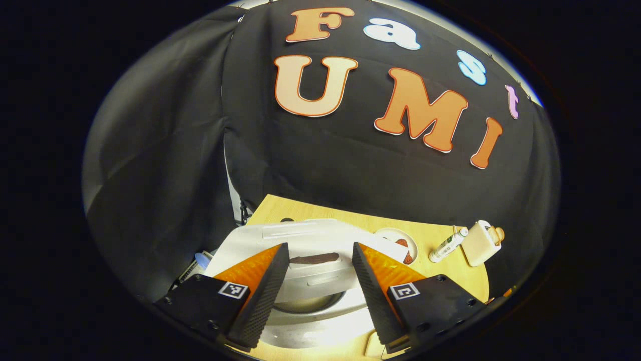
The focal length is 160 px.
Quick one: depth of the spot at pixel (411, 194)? 63.9 centimetres
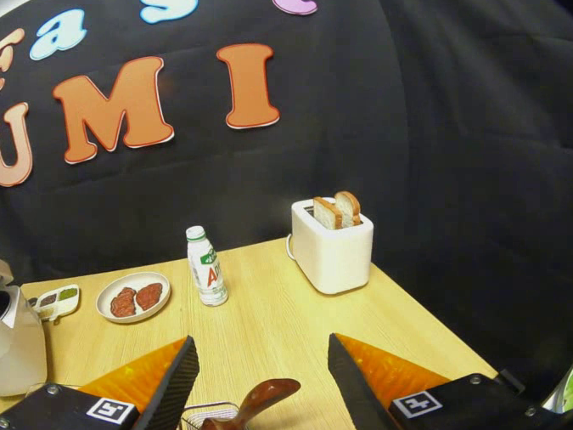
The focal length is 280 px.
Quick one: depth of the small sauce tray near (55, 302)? 52.3 centimetres
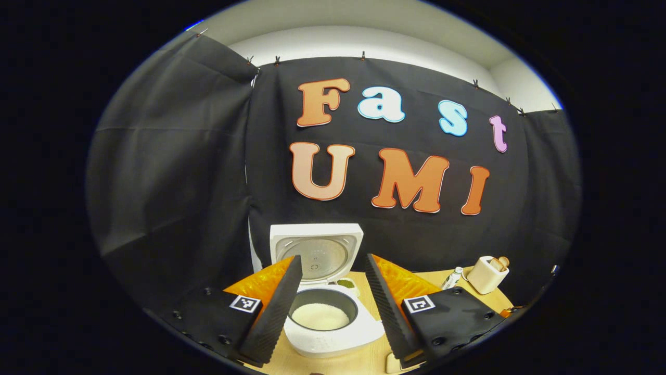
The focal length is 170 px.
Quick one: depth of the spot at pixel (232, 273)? 69.0 centimetres
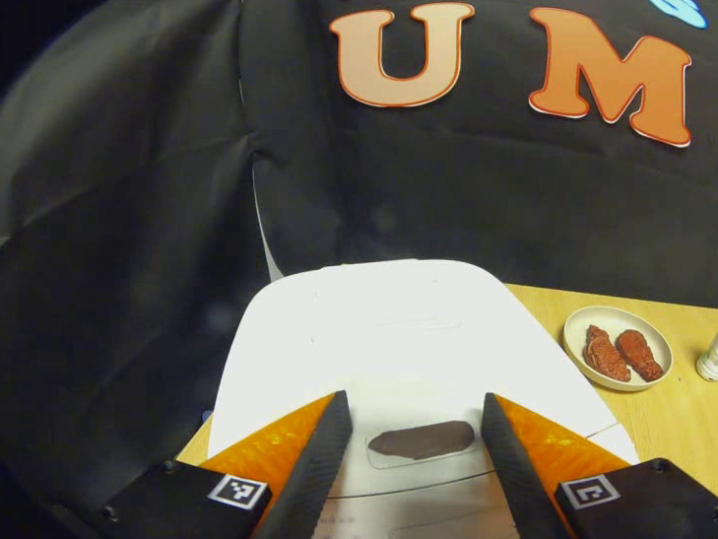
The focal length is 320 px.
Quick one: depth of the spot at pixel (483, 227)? 61.4 centimetres
